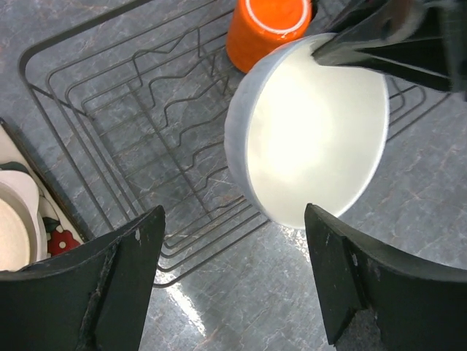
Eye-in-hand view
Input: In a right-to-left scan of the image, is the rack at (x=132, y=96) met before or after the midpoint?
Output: after
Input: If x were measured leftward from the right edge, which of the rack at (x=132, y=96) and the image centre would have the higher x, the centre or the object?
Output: the object
